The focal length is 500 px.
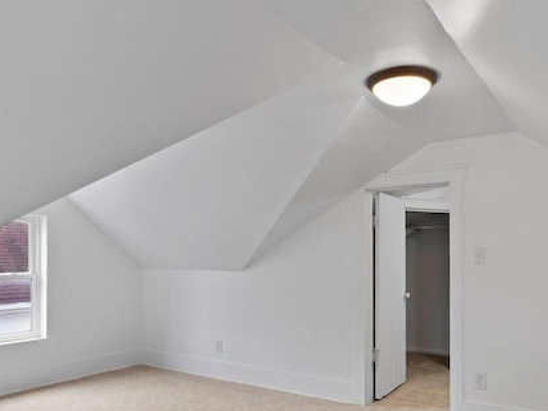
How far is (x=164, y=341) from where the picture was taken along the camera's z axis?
18.6 ft

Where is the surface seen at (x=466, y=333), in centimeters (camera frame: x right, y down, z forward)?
(149, 99, 373)

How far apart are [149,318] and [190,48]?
14.5ft

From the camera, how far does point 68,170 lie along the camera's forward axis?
2570 millimetres

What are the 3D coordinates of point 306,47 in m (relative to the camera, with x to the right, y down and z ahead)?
(0.15, -0.72, 2.31)

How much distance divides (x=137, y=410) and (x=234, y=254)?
1629 millimetres

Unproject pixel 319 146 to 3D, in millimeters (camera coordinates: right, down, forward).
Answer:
(326, -406, 3506)

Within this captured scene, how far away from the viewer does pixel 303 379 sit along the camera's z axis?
4.52 meters

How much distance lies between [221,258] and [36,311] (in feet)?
6.34

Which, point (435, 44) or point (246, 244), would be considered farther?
point (246, 244)

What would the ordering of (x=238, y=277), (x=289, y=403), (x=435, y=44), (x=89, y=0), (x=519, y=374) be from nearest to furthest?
(x=89, y=0)
(x=435, y=44)
(x=519, y=374)
(x=289, y=403)
(x=238, y=277)

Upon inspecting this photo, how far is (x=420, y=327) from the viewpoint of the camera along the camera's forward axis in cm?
657

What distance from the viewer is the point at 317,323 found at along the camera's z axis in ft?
14.8

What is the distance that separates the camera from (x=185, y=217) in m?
4.58

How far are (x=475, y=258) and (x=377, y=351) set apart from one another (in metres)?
1.25

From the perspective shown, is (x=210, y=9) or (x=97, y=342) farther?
(x=97, y=342)

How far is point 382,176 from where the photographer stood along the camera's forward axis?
429 cm

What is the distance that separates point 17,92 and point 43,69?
0.47 feet

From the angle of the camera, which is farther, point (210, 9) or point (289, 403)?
point (289, 403)

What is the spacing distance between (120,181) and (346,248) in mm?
2108

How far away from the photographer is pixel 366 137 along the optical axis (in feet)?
11.9

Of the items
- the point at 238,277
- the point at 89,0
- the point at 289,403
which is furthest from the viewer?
the point at 238,277

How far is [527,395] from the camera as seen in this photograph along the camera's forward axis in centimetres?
341
